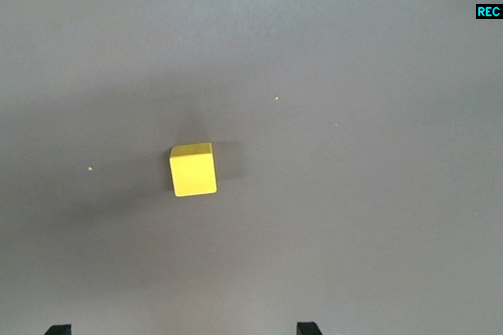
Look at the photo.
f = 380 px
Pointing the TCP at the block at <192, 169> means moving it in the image up.
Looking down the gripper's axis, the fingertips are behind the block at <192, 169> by 28 cm.
